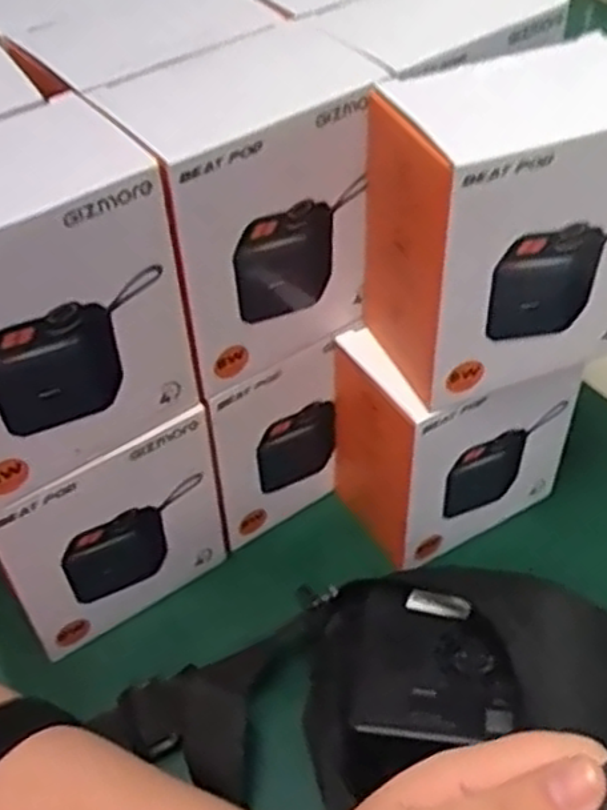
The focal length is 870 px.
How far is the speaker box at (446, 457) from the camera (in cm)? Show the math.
Edge pixels: (335, 419), (573, 419)
Actual span ~ 11.6 cm
Apparent span = 573 - 335 = 238 px
Depth = focal length * actual span / apparent span = 870 * 11.6 / 238 = 42.4 cm
